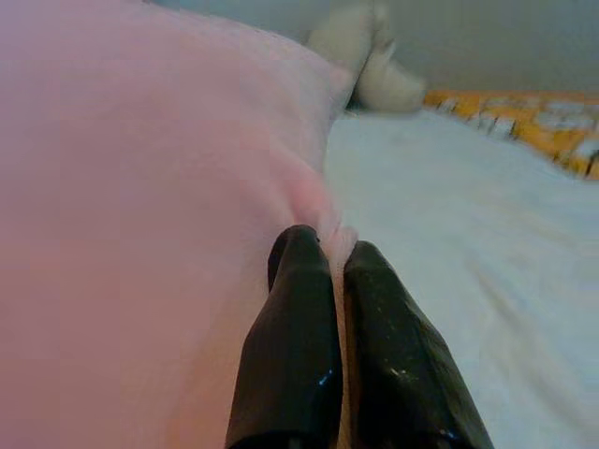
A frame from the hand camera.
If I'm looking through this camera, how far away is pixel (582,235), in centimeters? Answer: about 50 cm
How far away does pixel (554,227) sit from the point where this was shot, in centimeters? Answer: about 52 cm
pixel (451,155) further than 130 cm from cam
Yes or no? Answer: no
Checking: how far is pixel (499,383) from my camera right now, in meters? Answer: about 0.29 m
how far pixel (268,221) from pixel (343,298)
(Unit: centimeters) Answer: about 4 cm
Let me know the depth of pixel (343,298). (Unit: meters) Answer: about 0.08 m
